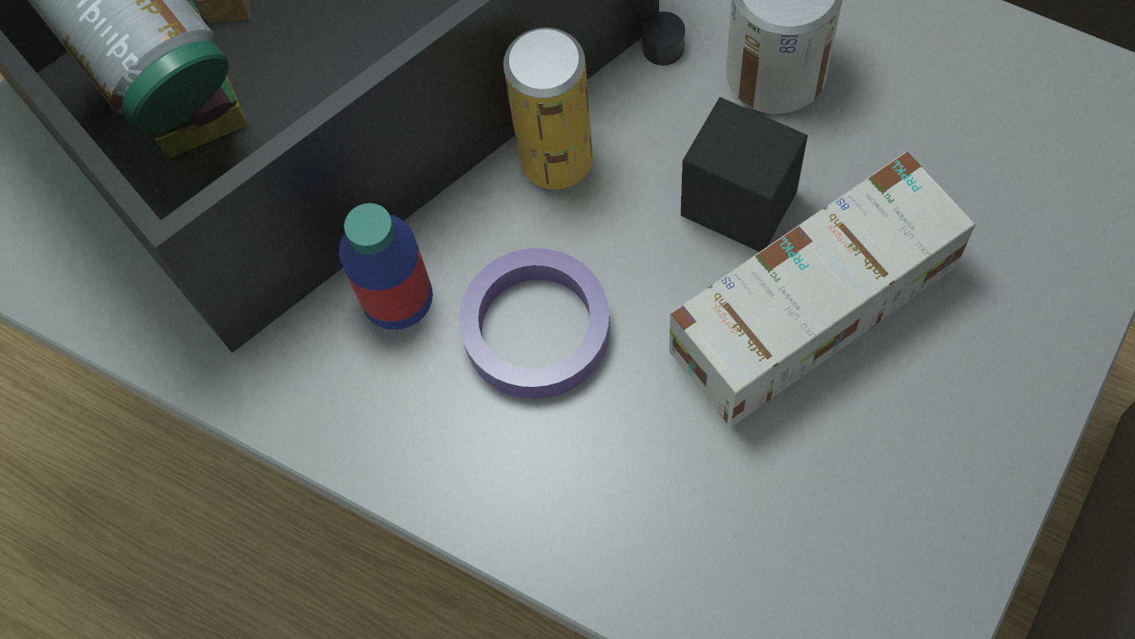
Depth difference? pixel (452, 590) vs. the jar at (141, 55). The gap is 644 mm.
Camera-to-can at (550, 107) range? Depth: 944 mm.
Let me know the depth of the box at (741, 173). Depth: 957 mm.
